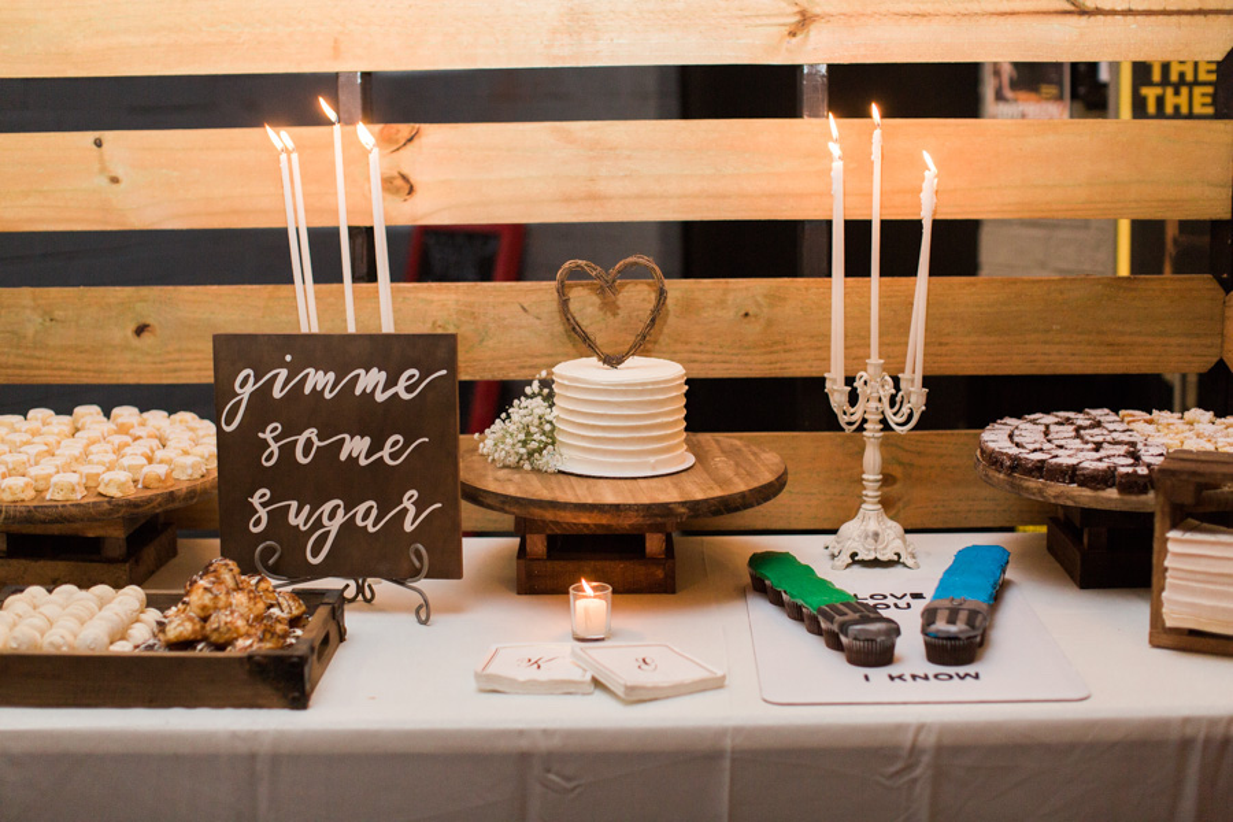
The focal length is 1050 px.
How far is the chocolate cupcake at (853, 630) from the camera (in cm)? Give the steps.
Opposite edges: (822, 634), (900, 634)
Real span ≈ 12.0 cm
Span in pixels = 900 − 822 = 78 px
Depth = focal length × real span / span in pixels = 1050 × 12.0 / 78 = 161.5 cm
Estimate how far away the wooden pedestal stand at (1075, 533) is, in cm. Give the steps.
Opposite edges: (975, 467), (1154, 508)
Real span ≈ 34.7 cm
Span in pixels = √((1154 − 975)² + (508 − 467)²) = 184 px
Depth = focal length × real span / span in pixels = 1050 × 34.7 / 184 = 198.0 cm
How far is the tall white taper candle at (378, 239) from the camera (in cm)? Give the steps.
Opposite edges: (365, 125), (390, 332)
Real span ≈ 35.3 cm
Span in pixels = √((390 − 365)² + (332 − 125)²) = 209 px
Depth = focal length × real span / span in pixels = 1050 × 35.3 / 209 = 177.3 cm
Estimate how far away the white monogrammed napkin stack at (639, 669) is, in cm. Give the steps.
Opposite edges: (590, 672), (725, 674)
Real span ≈ 20.2 cm
Span in pixels = √((725 − 590)² + (674 − 672)²) = 135 px
Depth = focal length × real span / span in pixels = 1050 × 20.2 / 135 = 157.1 cm
